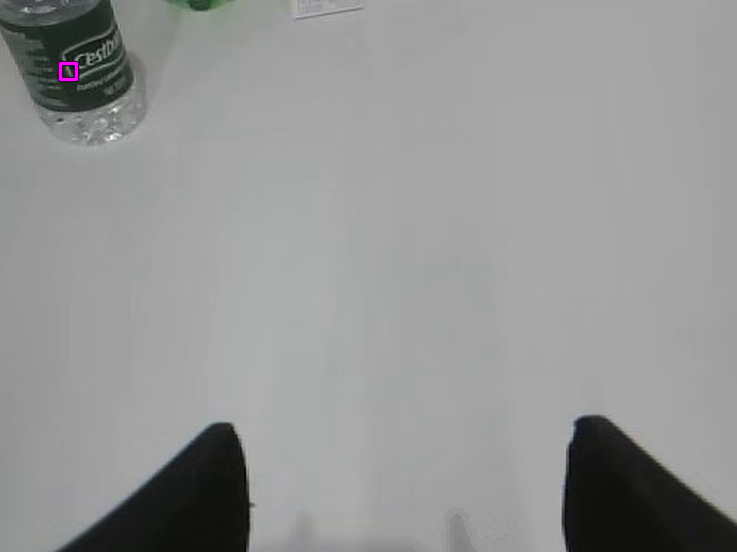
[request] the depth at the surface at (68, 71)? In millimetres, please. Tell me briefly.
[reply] Close to 376mm.
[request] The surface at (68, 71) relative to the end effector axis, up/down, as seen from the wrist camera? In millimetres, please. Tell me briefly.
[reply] About 38mm up.
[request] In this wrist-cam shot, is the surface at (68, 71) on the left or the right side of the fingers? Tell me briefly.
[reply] Left, that's it.
